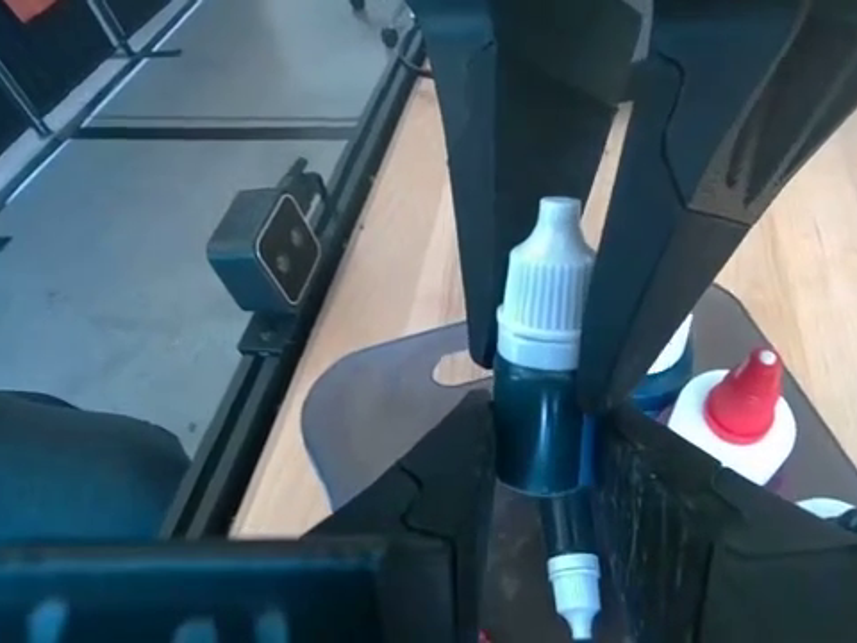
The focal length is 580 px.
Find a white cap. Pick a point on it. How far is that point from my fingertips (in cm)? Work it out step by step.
Where the fingertips would meet: pixel (552, 419), depth ≈ 10.9 cm
White cap: pixel (552, 258), depth ≈ 9.3 cm
Ahead = object depth − fingertip depth = 9.3 − 10.9 = -1.6 cm
Right of the fingertips ≈ -0.2 cm
Down from the fingertips ≈ -2.8 cm
Total distance = √(ahead² + right² + down²) = √((-1.6)² + (-0.2)² + (-2.8)²) = 3.2 cm
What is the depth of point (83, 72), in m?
2.423
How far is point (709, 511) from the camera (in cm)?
6.4
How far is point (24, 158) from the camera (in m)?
2.100
